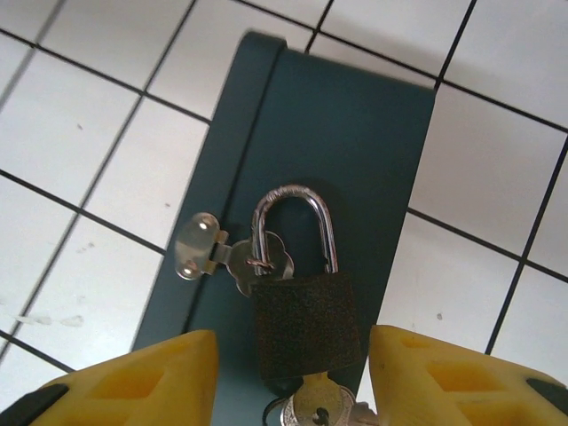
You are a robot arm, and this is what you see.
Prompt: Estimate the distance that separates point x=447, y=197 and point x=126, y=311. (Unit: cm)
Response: Approximately 23.9 cm.

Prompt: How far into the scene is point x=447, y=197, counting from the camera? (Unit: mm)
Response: It's roughly 245 mm from the lens.

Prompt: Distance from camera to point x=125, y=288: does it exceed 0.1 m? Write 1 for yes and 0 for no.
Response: 1

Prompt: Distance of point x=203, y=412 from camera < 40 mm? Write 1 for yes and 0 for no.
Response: 0

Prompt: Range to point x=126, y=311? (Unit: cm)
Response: Roughly 24.4 cm.

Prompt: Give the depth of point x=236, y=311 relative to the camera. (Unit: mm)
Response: Roughly 116 mm from the viewpoint.

